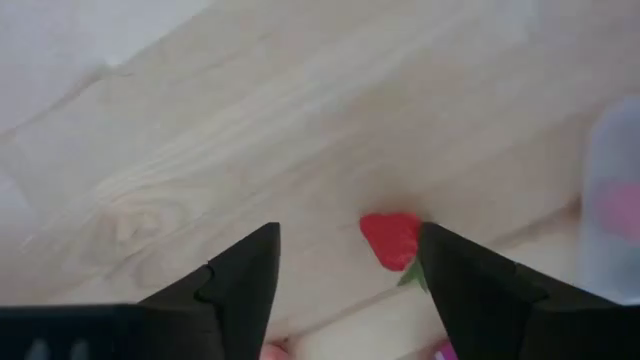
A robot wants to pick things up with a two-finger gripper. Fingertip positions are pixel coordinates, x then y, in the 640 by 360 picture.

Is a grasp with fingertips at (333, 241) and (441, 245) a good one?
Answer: Yes

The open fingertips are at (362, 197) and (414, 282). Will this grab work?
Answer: No

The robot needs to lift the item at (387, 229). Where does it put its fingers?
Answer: [[352, 252], [432, 222]]

